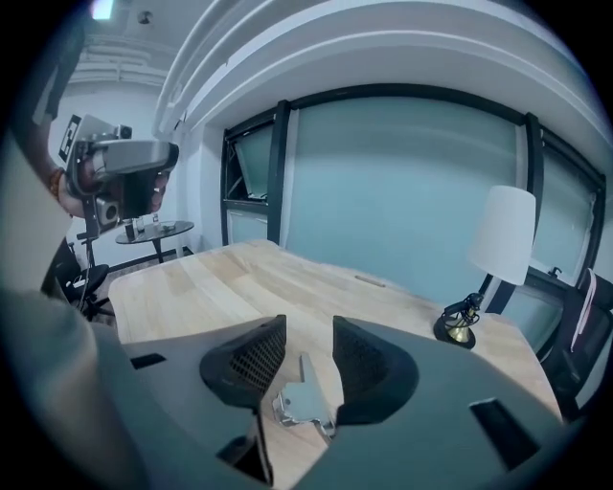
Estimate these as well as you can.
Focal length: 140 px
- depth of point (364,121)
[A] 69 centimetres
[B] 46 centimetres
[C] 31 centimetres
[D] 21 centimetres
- A
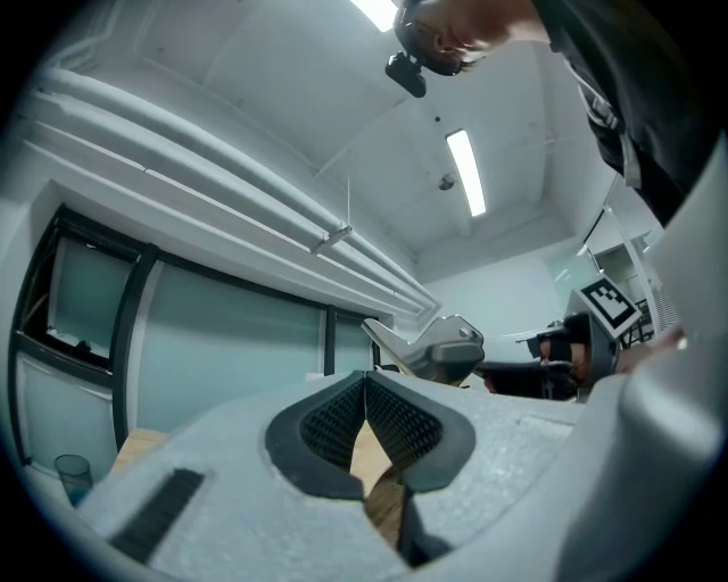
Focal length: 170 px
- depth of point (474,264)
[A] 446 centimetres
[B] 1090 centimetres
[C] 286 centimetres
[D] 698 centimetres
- C
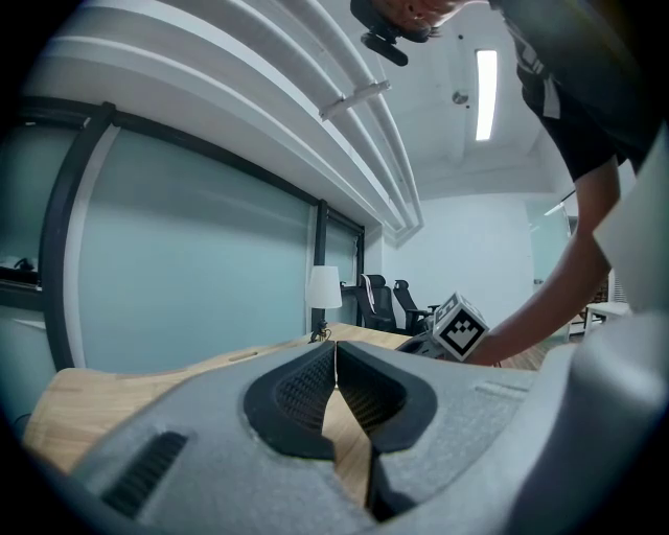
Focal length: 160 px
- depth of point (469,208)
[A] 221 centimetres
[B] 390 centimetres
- A
